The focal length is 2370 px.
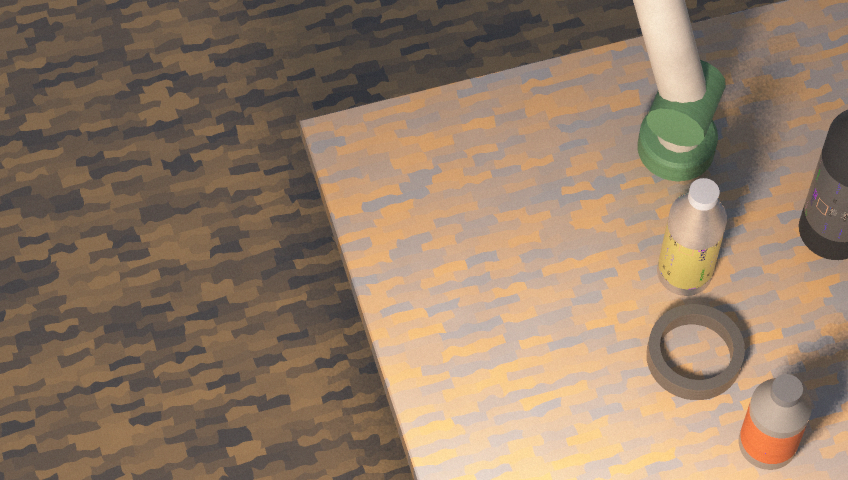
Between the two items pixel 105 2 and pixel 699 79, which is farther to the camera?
pixel 105 2

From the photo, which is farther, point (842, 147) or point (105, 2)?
point (105, 2)

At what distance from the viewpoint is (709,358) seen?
97.19 inches

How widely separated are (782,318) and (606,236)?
0.206m

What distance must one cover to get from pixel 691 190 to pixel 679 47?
14.8cm

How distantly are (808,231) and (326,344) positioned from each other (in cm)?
86.6

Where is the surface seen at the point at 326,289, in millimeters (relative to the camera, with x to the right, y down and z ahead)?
(-132, 67, 3215)

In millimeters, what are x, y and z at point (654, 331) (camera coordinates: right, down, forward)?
(239, 95, 2456)

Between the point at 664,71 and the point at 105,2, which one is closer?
the point at 664,71

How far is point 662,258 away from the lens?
2477mm

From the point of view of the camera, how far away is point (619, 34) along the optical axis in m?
3.425

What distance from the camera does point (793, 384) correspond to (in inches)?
90.97

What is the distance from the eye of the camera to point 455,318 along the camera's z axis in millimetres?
2485

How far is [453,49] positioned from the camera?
340.7cm

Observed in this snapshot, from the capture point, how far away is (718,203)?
7.856 feet

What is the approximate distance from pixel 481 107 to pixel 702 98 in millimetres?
265

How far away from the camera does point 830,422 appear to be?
2.436 metres
